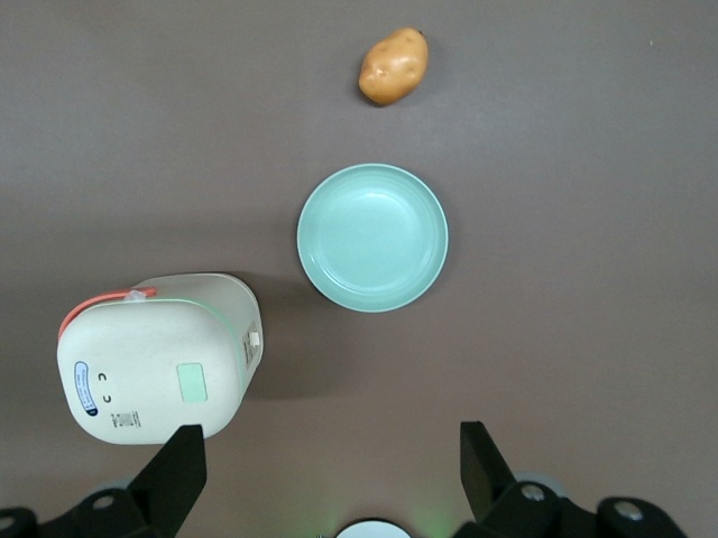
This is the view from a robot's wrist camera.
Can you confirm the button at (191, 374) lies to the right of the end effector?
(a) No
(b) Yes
(a)

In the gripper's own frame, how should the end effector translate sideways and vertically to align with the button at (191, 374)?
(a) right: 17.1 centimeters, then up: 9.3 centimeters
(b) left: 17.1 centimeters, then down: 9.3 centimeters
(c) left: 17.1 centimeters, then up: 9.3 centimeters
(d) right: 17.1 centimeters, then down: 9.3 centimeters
(b)

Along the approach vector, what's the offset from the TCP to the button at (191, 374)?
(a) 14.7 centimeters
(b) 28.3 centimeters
(b)

